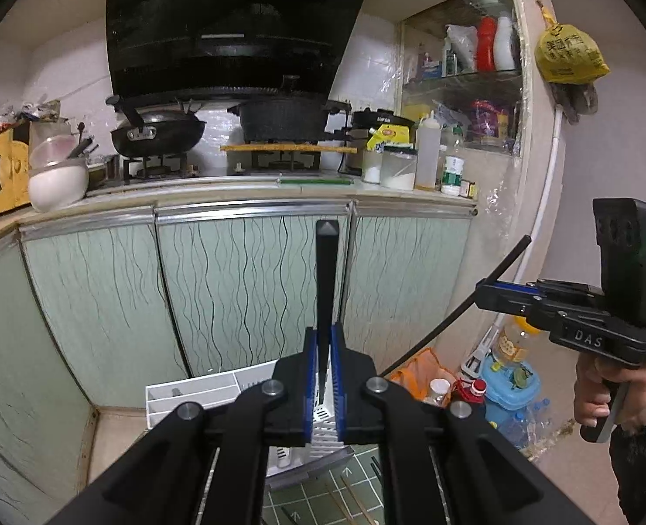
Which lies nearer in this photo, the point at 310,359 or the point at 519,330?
the point at 310,359

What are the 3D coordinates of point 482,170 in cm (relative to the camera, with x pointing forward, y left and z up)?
(70.1, -49.8, 29.0)

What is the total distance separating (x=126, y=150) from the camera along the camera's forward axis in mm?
578

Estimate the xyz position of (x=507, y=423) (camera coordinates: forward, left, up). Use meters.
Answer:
(0.618, -0.619, -0.531)

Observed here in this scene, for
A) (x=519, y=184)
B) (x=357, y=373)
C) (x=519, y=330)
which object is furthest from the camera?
(x=519, y=330)

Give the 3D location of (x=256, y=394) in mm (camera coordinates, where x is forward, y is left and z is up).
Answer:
(75, 21, -41)

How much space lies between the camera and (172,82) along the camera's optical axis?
730mm

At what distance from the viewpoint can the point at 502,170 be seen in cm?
62.8

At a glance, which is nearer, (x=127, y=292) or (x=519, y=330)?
(x=127, y=292)

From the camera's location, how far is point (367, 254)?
0.68 m

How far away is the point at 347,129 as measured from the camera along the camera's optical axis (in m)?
0.96

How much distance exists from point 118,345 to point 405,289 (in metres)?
0.85

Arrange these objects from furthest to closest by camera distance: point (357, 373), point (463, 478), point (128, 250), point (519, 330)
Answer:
point (519, 330) > point (128, 250) > point (357, 373) > point (463, 478)

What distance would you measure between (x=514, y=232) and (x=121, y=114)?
4.837ft

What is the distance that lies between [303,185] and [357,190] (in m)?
0.13

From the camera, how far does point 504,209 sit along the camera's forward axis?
63.2cm

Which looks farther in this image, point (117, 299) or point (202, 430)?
point (117, 299)

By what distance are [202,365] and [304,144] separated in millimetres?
707

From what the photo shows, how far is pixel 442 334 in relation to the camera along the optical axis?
931mm

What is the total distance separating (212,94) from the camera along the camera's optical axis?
2.767 feet

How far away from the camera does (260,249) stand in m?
0.60

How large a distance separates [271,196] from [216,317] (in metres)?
0.33

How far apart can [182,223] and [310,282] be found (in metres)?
0.34
